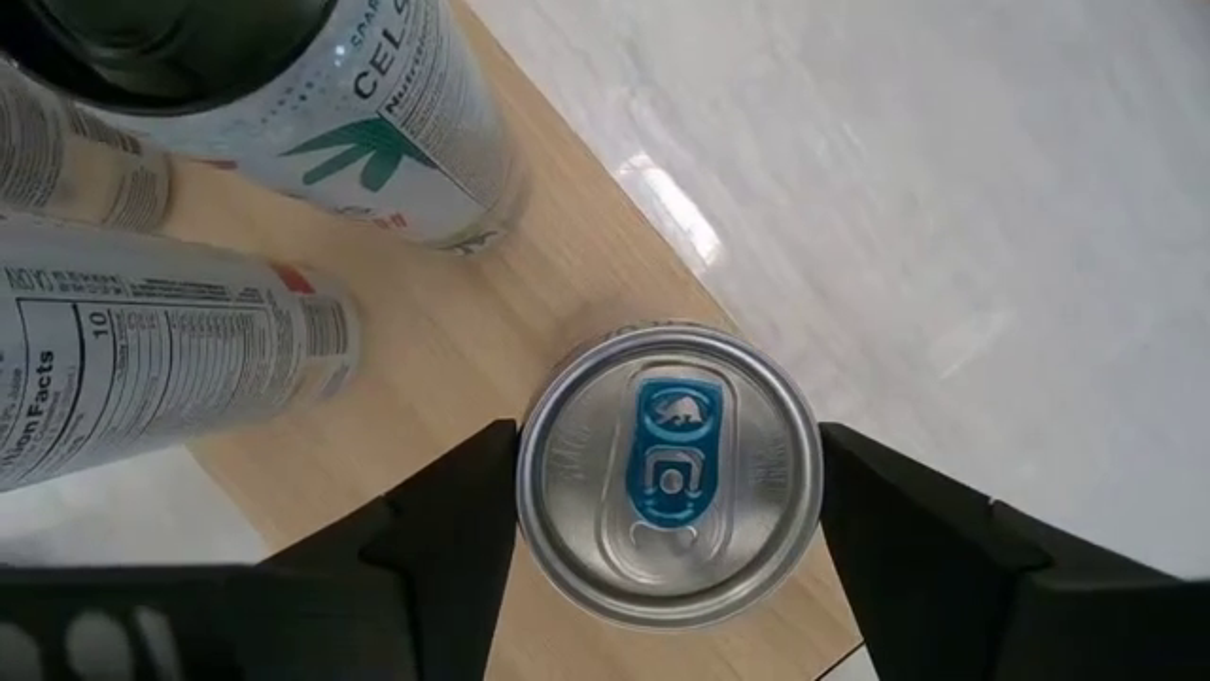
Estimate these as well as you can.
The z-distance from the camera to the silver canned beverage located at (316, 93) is 88 millimetres.
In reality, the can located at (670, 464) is 49 millimetres wide.
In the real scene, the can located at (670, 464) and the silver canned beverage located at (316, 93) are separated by 77 millimetres, point to point.
